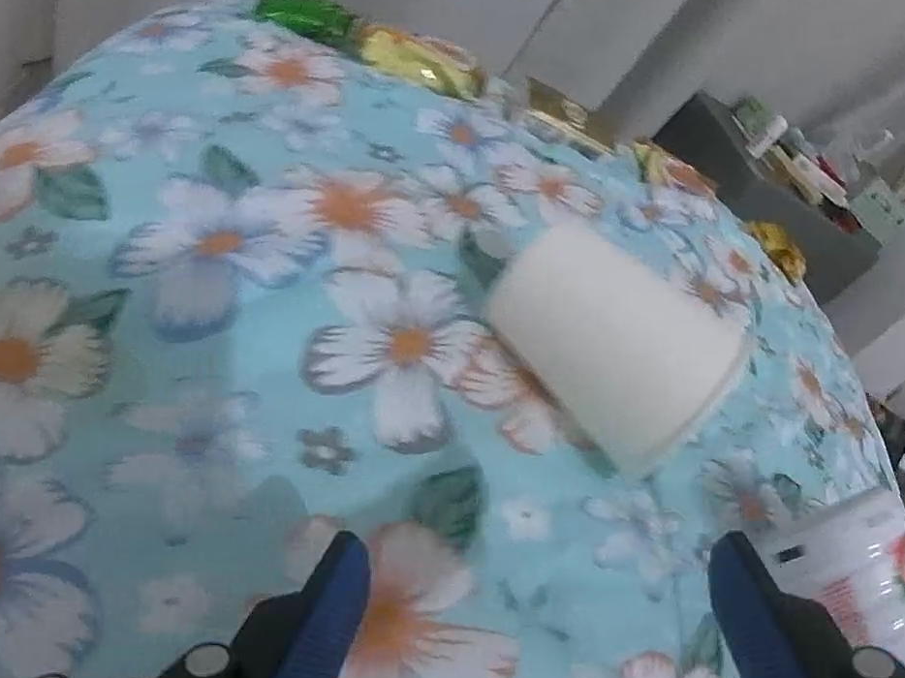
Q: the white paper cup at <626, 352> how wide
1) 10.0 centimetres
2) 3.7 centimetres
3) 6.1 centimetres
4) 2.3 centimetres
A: 3
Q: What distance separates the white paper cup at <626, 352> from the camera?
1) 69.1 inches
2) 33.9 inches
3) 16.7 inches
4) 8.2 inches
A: 4
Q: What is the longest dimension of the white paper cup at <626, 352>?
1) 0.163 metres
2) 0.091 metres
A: 2
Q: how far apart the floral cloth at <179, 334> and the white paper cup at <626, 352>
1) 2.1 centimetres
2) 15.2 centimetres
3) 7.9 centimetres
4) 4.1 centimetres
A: 2
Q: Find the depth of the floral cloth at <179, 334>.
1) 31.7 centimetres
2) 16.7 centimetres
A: 2
